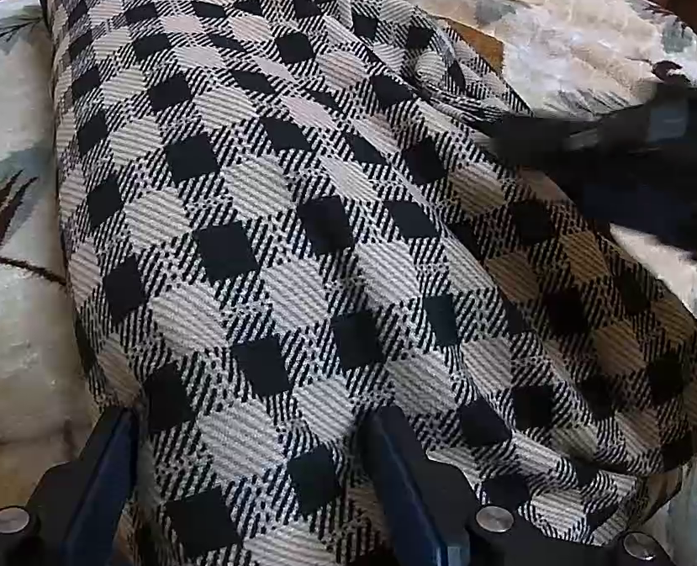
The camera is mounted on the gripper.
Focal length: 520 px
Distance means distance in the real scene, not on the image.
[INFO] the spot at pixel (193, 458) / the spot at pixel (277, 263) distance: 0.051 metres
[INFO] the spot at pixel (561, 154) depth estimate: 0.148 metres
[INFO] measured depth of the spot at pixel (664, 347): 0.140 metres
[INFO] which nearer the spot at pixel (429, 522) vs the spot at pixel (13, 213): The spot at pixel (429, 522)
[INFO] range the spot at pixel (664, 347) to the spot at pixel (13, 213): 0.252 metres
[INFO] the spot at pixel (367, 313) depth from viewpoint: 0.127 metres
